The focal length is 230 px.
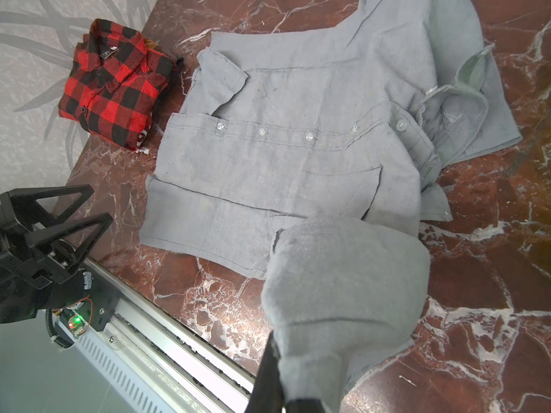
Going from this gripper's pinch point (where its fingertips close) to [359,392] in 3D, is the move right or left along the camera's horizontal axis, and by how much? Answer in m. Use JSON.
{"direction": "right", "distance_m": 0.095}

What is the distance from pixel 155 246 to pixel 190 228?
0.080 metres

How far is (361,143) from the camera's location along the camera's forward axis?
0.301 m

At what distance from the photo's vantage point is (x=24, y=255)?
0.879ft

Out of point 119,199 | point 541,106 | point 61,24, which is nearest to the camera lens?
point 541,106

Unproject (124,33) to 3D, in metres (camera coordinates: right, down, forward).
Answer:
(-0.316, -0.340, 0.497)

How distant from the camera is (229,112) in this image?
446 millimetres

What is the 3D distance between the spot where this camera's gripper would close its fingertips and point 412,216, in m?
0.205

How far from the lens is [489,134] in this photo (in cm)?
26.9

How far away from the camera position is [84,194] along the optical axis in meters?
0.353

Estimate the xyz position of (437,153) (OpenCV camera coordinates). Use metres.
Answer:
(0.202, -0.062, 0.286)

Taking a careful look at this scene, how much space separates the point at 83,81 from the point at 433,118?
680mm

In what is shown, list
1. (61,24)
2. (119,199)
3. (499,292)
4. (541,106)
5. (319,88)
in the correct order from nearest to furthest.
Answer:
(499,292), (541,106), (319,88), (119,199), (61,24)

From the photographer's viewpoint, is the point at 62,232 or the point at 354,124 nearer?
the point at 62,232

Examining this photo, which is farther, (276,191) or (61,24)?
(61,24)

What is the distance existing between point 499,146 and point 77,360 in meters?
0.720

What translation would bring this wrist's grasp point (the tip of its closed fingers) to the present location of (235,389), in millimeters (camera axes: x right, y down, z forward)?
(-55, 180, 219)

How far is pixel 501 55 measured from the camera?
29.8 centimetres

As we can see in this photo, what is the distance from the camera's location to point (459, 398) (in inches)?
9.06

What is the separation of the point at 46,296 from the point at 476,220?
25.04 inches

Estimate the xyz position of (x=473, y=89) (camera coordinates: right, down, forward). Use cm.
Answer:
(22.1, -12.2, 25.5)

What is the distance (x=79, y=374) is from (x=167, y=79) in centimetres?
54.9

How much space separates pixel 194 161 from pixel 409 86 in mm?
360

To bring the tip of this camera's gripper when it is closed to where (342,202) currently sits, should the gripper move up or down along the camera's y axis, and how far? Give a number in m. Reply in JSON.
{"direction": "up", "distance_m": 0.056}

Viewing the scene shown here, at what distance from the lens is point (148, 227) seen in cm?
44.7

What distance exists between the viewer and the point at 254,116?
1.380 feet
